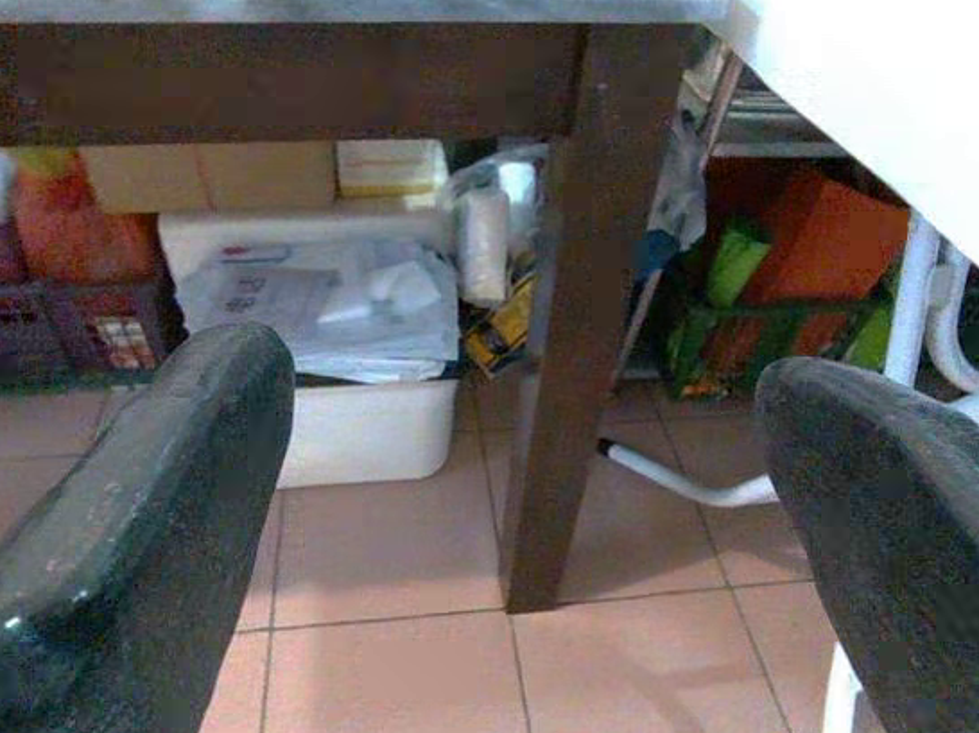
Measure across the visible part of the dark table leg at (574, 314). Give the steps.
True span ~ 6.5 cm
Edge pixels: (535, 305), (620, 325)
Apparent span = sqrt((620 - 535)**2 + (325 - 305)**2) = 87 px
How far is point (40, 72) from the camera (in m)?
0.376
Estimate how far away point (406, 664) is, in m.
0.796
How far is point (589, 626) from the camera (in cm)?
83.4
